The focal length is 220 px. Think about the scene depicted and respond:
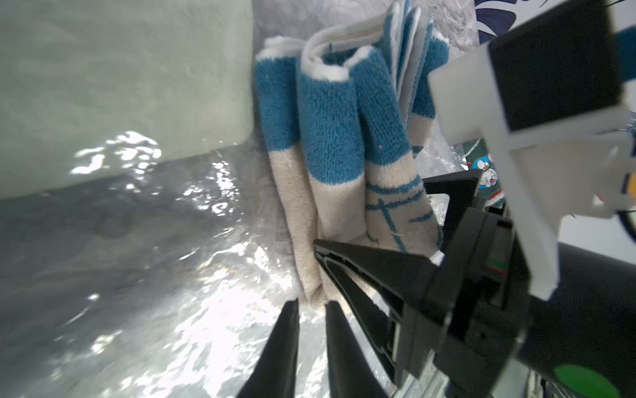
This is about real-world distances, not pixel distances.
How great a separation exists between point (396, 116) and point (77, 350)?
0.181 m

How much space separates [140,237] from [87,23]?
94 mm

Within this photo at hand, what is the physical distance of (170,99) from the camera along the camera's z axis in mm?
120

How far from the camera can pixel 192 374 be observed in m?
0.127

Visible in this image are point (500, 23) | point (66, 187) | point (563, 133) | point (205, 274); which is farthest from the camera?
point (500, 23)

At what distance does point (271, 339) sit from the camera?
2.87 inches

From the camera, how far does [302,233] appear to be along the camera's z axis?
0.160m

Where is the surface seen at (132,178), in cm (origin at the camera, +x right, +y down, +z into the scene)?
(-9.2, -0.6, 11.2)

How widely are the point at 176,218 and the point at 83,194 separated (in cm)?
3.9

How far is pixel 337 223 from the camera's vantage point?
0.142 metres

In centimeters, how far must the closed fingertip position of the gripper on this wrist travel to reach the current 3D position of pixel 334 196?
6.1

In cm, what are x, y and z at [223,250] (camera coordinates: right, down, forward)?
(-5.7, 3.5, 13.9)

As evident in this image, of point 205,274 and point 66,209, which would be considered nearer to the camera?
point 66,209

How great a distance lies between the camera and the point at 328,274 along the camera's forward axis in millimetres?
158

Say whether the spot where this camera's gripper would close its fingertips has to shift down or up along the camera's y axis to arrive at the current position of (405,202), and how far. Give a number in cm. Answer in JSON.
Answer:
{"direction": "up", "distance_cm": 4.4}

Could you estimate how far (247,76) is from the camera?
14.7 centimetres

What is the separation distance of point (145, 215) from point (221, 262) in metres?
0.048

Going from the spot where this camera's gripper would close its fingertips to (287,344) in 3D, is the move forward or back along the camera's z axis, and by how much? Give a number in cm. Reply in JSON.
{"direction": "back", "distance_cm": 2.3}

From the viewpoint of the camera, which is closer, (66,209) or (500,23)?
(66,209)

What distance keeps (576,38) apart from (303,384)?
228 mm

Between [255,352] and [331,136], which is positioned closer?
[331,136]

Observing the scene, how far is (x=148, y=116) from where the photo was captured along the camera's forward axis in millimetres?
114

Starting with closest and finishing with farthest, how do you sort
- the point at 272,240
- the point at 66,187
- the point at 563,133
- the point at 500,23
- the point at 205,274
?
the point at 563,133
the point at 66,187
the point at 205,274
the point at 272,240
the point at 500,23

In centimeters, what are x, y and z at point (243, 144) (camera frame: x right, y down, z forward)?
(-4.7, -2.9, 14.8)

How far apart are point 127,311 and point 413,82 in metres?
0.196

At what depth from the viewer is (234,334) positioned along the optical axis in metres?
0.142

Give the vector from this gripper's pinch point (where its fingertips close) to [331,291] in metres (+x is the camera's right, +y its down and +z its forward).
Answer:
(0.012, 0.021, 0.073)
